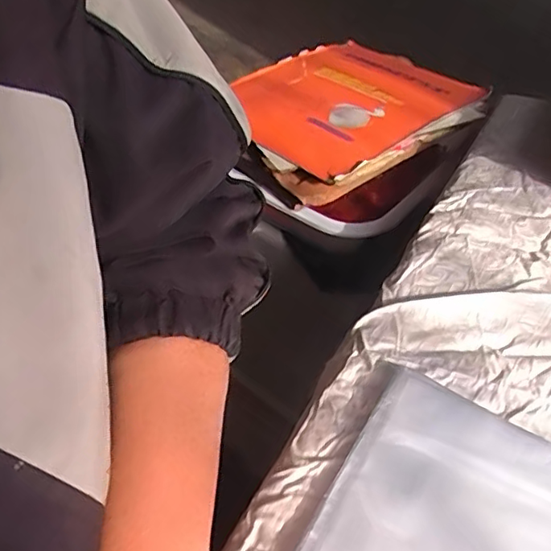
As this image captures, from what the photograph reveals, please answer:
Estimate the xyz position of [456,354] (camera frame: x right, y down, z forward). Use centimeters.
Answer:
(12.6, 5.5, 38.8)

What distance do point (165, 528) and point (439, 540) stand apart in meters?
0.149

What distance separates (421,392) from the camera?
355 millimetres

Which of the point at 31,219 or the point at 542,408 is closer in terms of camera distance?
the point at 31,219

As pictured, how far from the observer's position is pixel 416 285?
0.443 meters

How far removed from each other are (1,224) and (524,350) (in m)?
0.350

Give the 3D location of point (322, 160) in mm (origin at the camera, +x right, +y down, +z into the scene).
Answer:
(54, -131, 630)

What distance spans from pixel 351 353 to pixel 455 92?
47.0 centimetres

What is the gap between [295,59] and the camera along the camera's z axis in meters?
0.754

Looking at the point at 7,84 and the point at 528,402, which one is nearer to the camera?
the point at 7,84

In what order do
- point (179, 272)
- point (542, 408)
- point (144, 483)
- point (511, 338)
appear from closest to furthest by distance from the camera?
point (144, 483), point (179, 272), point (542, 408), point (511, 338)

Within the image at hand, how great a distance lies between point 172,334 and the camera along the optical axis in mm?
281

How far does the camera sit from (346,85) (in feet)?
2.323

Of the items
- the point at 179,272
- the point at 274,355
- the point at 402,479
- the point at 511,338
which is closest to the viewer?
the point at 179,272

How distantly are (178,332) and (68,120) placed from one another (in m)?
0.126

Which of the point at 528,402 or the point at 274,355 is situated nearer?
the point at 528,402

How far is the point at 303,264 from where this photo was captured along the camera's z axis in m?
0.672

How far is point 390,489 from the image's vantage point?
316 millimetres

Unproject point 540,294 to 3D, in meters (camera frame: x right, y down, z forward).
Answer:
(0.206, 0.014, 0.430)

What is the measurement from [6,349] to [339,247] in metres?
0.469

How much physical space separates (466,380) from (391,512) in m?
0.107

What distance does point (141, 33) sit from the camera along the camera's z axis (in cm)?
24.1

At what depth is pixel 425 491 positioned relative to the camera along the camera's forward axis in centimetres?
31.4
